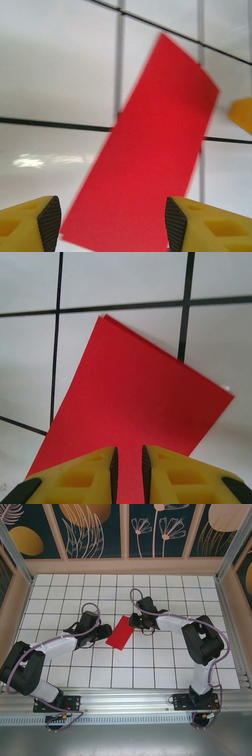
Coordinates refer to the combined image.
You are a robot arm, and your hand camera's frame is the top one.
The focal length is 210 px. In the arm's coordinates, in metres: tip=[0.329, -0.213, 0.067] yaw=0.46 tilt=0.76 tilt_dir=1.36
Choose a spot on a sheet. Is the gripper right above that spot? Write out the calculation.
Sheet: at (153, 150)
Where the gripper would land: (68, 187)
Offset right in the image ≈ 0.074 m
Offset up in the image ≈ 0.026 m
Image right, in the arm's axes = (cos(yaw), sin(yaw)) = (cos(0.46), sin(0.46)) = (0.896, 0.444)
Image up, in the arm's axes = (-sin(yaw), cos(yaw)) = (-0.444, 0.896)
Move = offset right × image right + offset up × image up = 0.074 × (0.896, 0.444) + 0.026 × (-0.444, 0.896) = (0.055, 0.056) m
Goal = tip + move = (0.329, -0.213) + (0.055, 0.056) = (0.384, -0.157) m
Length of the move = √(0.055² + 0.056²) = 0.078 m
Lined up (within 0.02 m)? 0.078 ≥ 0.02, so no
